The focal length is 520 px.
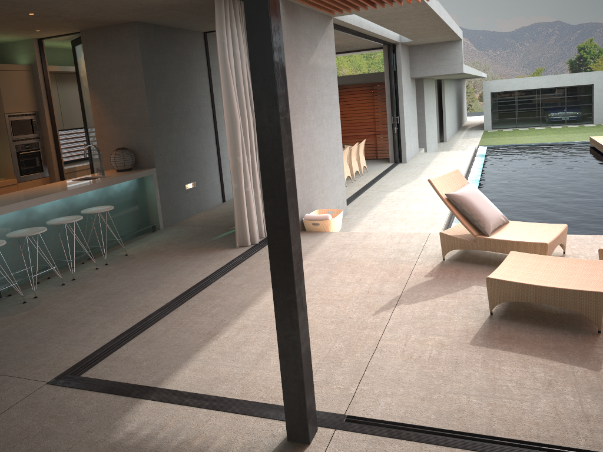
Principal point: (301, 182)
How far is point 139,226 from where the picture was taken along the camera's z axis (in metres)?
7.40

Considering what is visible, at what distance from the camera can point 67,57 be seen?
9.45 m

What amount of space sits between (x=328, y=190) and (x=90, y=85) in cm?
386

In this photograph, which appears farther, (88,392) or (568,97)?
(568,97)

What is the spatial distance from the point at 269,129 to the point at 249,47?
1.24 feet

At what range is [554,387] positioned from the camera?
115 inches

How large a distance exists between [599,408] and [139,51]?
6643mm

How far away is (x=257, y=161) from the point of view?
6537 millimetres

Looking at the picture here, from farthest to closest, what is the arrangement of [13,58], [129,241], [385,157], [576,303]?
[385,157] > [13,58] > [129,241] > [576,303]

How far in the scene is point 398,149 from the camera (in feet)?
47.8

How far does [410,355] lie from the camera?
3421 millimetres

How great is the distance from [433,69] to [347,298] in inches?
473

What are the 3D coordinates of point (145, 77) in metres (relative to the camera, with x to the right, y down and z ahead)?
(-2.20, -1.48, 7.33)

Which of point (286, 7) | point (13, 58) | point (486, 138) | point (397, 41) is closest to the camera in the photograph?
point (286, 7)

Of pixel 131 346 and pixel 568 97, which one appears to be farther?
pixel 568 97

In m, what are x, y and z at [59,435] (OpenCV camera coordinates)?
(-1.33, 1.39, 2.86)

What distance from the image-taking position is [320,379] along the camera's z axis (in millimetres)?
3224

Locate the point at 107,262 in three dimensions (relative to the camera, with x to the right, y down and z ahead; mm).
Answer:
(-2283, 947, 6122)

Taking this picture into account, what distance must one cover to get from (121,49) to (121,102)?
2.44 feet

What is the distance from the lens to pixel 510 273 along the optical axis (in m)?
3.95

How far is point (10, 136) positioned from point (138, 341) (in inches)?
200

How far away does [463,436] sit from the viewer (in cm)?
256

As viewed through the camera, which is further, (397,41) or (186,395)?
(397,41)
